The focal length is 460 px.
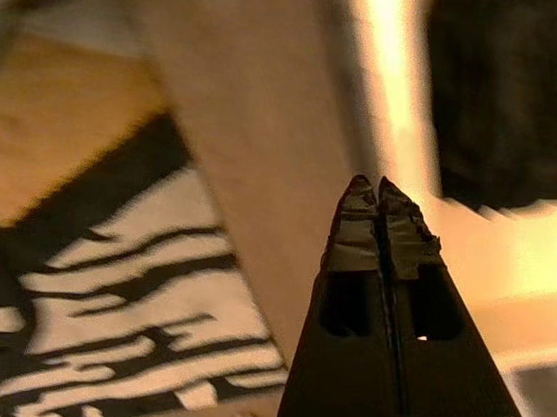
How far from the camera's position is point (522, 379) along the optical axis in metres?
0.728

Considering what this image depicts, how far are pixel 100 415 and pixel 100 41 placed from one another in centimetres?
76.3

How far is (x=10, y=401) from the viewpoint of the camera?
3.170 ft

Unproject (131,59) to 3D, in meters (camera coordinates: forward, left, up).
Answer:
(0.631, 0.191, 0.197)

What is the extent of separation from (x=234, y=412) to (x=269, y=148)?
0.621 m

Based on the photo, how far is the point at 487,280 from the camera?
39.6 centimetres

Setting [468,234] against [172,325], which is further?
[172,325]

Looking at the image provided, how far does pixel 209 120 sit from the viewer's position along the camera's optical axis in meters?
0.670

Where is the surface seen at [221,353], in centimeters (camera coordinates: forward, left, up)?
(90.6, 10.9, -28.7)

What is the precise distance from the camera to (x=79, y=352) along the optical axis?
89.9cm

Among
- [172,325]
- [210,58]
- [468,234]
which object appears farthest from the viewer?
[172,325]

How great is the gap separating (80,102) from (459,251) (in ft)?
1.776

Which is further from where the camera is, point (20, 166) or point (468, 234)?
point (20, 166)

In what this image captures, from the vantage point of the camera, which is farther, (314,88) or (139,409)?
(139,409)

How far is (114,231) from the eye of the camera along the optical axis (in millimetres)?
765

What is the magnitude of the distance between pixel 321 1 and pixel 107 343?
2.332 feet

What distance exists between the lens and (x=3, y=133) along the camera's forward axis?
26.88 inches

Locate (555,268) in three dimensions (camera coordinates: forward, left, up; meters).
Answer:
(0.389, -0.255, -0.055)

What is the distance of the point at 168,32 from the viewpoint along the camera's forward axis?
61.3 centimetres

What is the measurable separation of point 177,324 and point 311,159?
0.412 meters

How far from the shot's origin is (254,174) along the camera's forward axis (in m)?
0.710

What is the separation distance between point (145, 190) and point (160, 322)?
10.74 inches

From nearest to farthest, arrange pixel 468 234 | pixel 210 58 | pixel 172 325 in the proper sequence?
pixel 468 234 < pixel 210 58 < pixel 172 325
